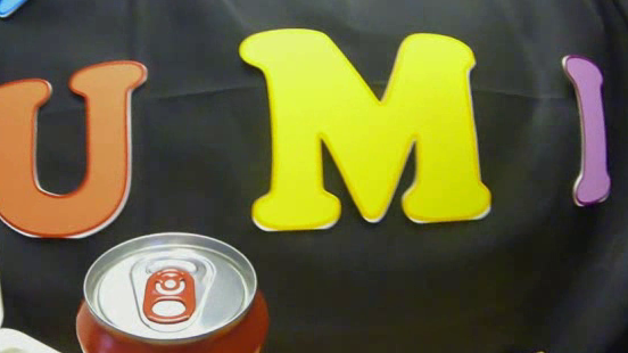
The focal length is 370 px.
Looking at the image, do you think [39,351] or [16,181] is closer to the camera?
[39,351]

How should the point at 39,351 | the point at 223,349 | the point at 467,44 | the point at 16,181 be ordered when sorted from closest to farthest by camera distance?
the point at 223,349 → the point at 39,351 → the point at 16,181 → the point at 467,44

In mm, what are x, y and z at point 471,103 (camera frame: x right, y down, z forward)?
(245, -125, 504)

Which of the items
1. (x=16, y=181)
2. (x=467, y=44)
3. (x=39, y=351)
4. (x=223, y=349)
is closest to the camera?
(x=223, y=349)

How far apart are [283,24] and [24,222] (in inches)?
20.43

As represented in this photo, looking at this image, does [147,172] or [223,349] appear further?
[147,172]

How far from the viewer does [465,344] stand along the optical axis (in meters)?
0.52

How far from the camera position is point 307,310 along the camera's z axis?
47.9cm

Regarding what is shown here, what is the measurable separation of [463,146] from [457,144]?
0.01 metres

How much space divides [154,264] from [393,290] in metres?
0.45

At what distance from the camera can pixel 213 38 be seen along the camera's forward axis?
479 millimetres

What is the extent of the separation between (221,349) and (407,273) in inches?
17.59

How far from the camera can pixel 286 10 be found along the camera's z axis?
0.49 meters

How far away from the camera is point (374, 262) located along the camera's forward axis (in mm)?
487

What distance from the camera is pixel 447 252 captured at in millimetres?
492

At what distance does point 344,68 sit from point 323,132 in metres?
0.11

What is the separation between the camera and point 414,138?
49.4cm

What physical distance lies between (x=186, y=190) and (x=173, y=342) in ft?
1.33

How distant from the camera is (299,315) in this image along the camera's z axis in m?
0.48

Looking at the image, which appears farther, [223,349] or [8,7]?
[8,7]

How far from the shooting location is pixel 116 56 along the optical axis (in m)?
0.46

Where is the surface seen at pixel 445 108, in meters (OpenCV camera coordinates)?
(0.197, -0.111, 0.500)

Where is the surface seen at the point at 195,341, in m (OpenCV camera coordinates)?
(-0.028, 0.048, 0.081)
